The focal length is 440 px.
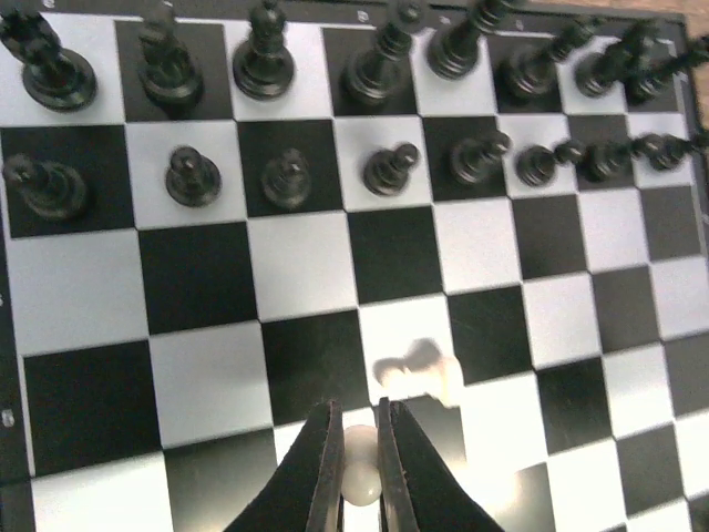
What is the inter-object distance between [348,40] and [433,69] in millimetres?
32

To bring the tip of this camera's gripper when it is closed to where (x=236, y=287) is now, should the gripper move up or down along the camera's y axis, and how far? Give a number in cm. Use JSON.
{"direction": "up", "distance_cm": 2.9}

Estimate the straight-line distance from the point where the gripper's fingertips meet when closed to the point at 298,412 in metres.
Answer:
0.045

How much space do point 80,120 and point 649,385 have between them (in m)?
0.223

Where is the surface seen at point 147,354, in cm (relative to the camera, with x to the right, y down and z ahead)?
(-6.1, 2.4, 12.4)

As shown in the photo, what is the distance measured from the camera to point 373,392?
0.464 feet

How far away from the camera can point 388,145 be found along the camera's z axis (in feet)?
0.489

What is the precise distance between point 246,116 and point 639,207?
159 millimetres

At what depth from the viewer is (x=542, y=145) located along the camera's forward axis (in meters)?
0.167

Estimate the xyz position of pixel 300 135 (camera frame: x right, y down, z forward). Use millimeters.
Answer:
(-19, -44, 141)

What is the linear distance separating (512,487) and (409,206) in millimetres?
105

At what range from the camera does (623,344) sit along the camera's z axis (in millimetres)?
171

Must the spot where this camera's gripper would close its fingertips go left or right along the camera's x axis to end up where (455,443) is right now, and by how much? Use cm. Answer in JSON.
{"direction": "right", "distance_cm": 3.3}

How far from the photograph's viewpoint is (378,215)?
0.146 m

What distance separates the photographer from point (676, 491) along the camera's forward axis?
0.568 feet

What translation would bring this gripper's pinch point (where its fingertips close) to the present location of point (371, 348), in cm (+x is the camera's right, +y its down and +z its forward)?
(0.4, -0.9, 4.7)

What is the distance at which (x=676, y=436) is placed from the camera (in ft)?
0.575

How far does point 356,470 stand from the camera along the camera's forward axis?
0.097 meters

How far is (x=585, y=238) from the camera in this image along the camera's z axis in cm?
16.9

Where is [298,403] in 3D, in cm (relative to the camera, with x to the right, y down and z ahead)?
(-1.9, 4.2, 13.5)

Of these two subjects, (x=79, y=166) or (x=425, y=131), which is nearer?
(x=79, y=166)

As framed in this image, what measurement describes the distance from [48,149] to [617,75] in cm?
19.7

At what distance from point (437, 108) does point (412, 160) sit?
0.134 ft

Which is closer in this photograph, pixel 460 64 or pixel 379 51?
pixel 379 51

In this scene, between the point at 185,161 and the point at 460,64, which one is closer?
the point at 185,161
